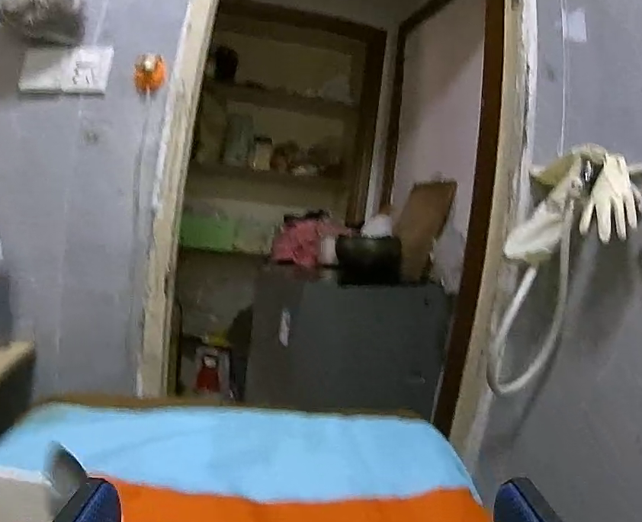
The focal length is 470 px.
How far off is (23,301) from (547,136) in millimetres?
1154

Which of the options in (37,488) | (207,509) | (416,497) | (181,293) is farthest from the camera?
(181,293)

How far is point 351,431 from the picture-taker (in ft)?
1.661

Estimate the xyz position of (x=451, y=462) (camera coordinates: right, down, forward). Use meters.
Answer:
(0.149, 0.219, 0.474)

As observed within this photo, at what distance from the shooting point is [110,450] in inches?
14.93

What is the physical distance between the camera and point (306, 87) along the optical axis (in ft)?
7.204

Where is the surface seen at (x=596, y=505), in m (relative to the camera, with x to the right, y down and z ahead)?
(0.558, 0.450, 0.715)

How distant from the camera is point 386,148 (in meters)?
2.096

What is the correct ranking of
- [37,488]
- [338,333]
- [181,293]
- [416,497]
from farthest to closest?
[181,293]
[338,333]
[416,497]
[37,488]

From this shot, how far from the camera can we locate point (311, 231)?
189.8cm

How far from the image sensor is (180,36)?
780 mm

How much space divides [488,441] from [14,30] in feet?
4.446

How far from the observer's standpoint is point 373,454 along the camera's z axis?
468 millimetres

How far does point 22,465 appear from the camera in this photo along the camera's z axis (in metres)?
0.320

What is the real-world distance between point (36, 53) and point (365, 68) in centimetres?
172.3

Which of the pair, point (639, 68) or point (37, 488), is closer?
point (37, 488)

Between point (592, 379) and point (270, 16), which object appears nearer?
point (592, 379)

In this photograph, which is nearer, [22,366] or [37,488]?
[37,488]

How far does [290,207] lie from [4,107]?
157.4 centimetres

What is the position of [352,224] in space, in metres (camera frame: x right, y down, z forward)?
(0.141, -0.166, 2.102)

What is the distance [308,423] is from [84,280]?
0.503 m

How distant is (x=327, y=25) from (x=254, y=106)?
547mm

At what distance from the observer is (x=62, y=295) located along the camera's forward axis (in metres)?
0.746
